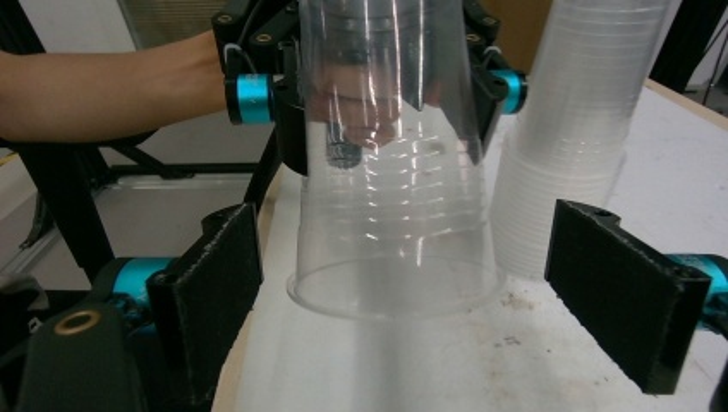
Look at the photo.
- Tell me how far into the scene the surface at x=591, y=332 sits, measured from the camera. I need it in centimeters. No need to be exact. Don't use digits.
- nine centimetres
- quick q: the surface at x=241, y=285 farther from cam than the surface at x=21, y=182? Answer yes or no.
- no
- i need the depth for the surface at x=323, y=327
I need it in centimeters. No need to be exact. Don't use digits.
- twenty-four centimetres
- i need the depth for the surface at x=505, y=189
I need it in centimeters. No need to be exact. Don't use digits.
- twenty-four centimetres
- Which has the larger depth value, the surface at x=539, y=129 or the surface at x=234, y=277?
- the surface at x=539, y=129
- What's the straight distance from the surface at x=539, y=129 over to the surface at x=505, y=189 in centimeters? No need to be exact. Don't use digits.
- five centimetres
